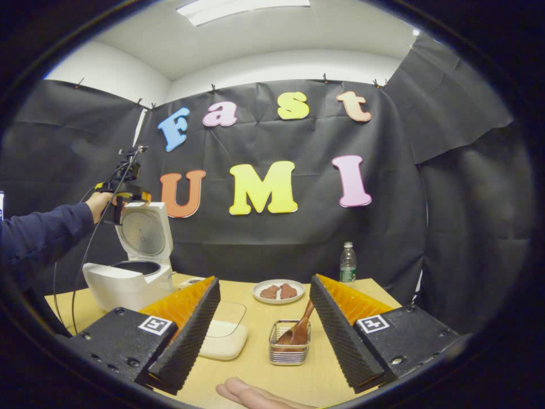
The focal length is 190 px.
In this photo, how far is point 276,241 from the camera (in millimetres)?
919

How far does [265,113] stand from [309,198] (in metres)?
0.682

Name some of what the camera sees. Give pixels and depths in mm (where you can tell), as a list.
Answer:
- white rice cooker (130, 275): 325 mm
- white lidded rice box (224, 339): 305 mm
- wire chopstick holder (289, 351)
- water bottle (347, 264)
- wooden spoon (302, 325): 290 mm

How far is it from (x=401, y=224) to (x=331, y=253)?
1.462ft

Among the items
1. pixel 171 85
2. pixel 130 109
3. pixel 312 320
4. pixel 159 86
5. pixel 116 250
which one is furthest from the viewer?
pixel 171 85

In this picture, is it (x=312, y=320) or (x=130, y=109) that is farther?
(x=130, y=109)

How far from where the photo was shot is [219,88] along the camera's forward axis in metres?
1.164

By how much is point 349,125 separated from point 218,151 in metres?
0.828

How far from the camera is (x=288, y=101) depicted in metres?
1.048

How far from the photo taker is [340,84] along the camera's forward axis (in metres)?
1.007

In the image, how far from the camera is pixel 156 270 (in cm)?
50.5

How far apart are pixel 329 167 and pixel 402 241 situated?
0.632 meters

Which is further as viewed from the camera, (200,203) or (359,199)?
(200,203)

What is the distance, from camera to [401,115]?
83.3cm

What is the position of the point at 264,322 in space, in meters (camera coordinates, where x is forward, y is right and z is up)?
(0.439, -0.017, -0.398)

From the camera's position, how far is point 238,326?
1.252ft

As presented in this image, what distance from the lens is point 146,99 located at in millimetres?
1080

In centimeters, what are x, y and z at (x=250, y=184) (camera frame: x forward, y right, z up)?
(100.3, -12.0, 12.3)
